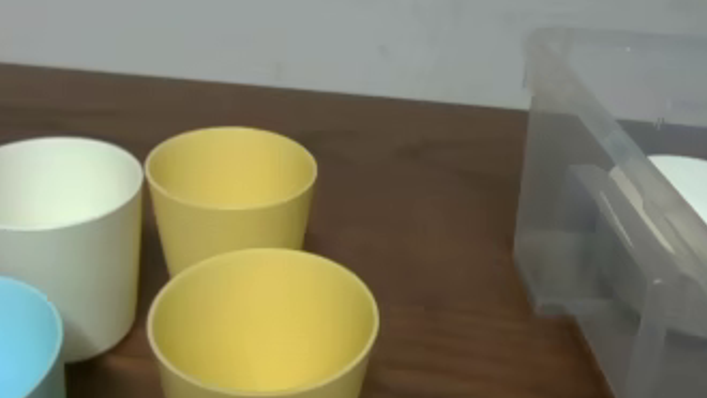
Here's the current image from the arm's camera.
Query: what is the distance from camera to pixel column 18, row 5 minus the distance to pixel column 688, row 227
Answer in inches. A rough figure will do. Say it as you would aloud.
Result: Fifteen inches.
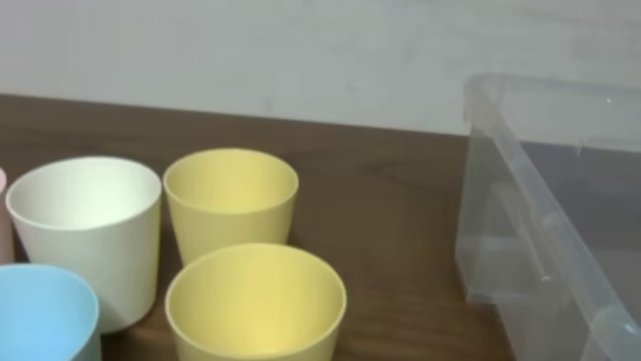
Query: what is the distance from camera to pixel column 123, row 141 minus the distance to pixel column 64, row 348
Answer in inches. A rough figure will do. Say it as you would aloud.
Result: Eleven inches.
